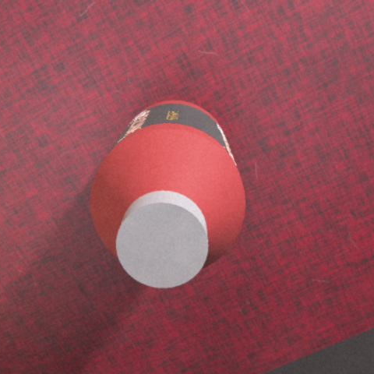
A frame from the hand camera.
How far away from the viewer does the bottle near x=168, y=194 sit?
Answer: 16.5 centimetres
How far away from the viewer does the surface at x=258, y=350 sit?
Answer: 32.7 centimetres
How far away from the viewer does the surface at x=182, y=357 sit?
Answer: 32.9 centimetres
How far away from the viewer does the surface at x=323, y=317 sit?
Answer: 32.0 centimetres
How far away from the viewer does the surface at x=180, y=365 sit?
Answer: 33.1 centimetres
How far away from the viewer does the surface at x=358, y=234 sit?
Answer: 30.4 centimetres
